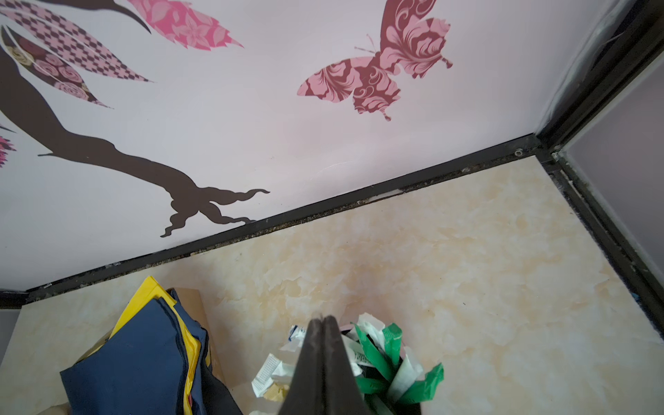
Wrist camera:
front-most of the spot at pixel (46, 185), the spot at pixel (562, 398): the spot at pixel (562, 398)
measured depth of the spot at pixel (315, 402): 57 mm
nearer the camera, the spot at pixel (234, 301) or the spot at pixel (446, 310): the spot at pixel (446, 310)
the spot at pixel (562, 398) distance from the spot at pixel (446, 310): 131 mm
